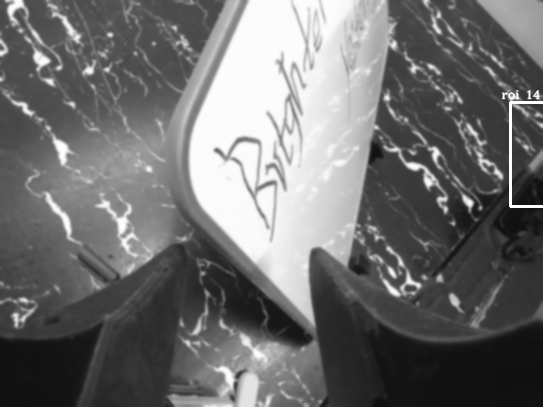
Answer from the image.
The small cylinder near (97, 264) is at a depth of 31.1cm.
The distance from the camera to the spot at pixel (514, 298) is 45.8cm.
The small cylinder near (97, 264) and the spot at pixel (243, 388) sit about 16.6cm from each other.
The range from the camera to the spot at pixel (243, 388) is 31.2cm.
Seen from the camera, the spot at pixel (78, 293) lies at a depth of 30.7cm.
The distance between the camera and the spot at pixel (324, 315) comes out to 11.7cm.
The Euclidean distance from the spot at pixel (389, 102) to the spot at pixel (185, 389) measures 43.1cm.
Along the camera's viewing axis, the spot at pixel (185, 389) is 28.2cm out.
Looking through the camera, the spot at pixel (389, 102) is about 51.0cm away.
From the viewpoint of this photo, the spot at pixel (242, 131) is 14.1cm away.
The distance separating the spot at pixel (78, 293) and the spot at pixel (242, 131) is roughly 25.1cm.
